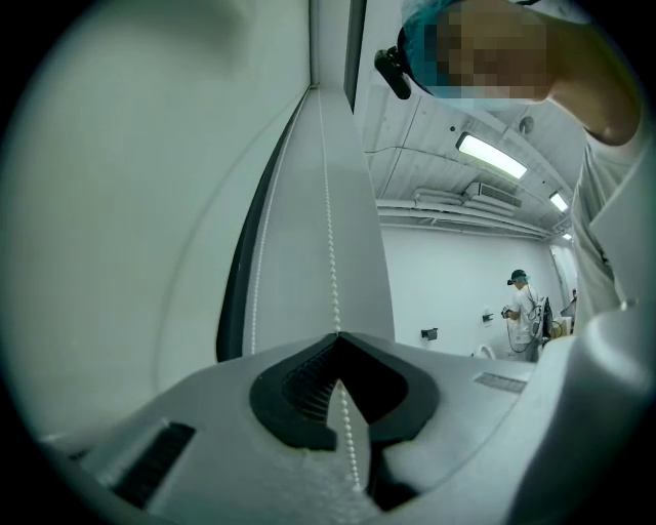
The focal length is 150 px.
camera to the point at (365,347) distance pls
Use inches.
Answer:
Roughly 3.3 in
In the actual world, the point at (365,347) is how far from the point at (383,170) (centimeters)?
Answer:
Roughly 190.9 cm
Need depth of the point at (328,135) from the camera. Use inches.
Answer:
Roughly 15.1 in
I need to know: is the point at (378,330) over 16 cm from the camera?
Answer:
Yes
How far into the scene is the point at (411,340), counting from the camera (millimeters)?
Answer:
Roughly 1504 mm
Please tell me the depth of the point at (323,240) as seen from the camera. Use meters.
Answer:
Roughly 0.258 m
